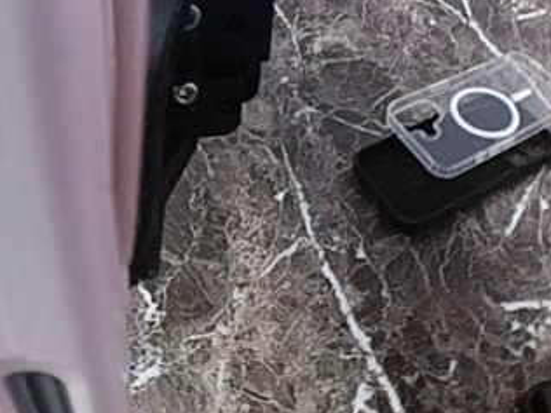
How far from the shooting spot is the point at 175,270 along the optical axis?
0.378 meters

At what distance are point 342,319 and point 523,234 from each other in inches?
5.45

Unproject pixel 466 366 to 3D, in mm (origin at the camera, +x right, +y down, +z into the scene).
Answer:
(112, 92, 329)

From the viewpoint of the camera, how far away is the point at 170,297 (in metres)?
0.367

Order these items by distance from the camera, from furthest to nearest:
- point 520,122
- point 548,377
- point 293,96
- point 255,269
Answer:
point 293,96 > point 520,122 > point 255,269 > point 548,377

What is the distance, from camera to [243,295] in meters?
0.366

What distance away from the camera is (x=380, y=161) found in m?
0.416

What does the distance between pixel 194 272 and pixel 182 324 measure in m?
0.038

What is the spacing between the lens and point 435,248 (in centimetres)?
38.0

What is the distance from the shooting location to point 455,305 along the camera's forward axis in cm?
35.4

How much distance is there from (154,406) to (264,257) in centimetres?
11.8

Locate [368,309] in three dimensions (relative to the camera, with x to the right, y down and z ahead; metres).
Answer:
(0.057, 0.061, 0.356)

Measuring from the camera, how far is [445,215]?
389mm

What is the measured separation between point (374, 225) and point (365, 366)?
3.93 inches

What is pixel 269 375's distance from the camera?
332mm

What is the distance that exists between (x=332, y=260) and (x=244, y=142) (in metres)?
0.123

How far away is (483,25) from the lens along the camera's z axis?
527mm

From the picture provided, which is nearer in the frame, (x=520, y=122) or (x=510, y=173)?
(x=510, y=173)

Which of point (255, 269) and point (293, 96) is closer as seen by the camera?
point (255, 269)

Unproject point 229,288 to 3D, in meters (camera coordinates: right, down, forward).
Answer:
(-0.028, 0.051, 0.370)

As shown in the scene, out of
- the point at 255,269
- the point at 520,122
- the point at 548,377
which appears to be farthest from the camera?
the point at 520,122

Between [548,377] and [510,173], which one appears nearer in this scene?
[548,377]

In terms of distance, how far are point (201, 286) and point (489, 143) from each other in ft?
0.737
